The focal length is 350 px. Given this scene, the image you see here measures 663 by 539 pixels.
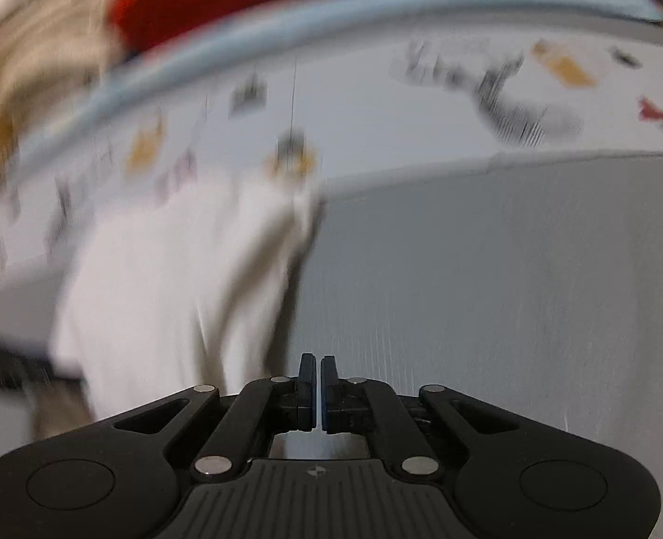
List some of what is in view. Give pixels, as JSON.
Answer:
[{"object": "white garment", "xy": [170, 286]}]

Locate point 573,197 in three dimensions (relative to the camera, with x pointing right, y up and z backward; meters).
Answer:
(0.206, 0.063, -0.243)

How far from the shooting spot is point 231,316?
0.247 metres

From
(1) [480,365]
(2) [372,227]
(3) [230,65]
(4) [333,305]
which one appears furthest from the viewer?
(3) [230,65]

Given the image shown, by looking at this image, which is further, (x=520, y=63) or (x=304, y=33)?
(x=304, y=33)

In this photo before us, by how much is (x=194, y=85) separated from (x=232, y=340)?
486 mm

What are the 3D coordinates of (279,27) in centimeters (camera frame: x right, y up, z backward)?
(-9.2, 45.4, -53.8)

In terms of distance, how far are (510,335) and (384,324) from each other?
0.278 ft

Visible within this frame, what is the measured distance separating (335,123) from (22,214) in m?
0.621

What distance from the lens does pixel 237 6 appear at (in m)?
0.623

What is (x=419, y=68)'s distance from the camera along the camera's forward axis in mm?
383

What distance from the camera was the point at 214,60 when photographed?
0.553 meters

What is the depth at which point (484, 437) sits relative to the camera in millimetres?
63

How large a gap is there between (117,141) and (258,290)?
44.2 cm

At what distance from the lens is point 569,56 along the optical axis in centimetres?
35.5

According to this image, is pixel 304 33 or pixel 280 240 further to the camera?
pixel 304 33

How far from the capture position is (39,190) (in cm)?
50.3

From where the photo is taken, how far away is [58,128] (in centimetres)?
62.7
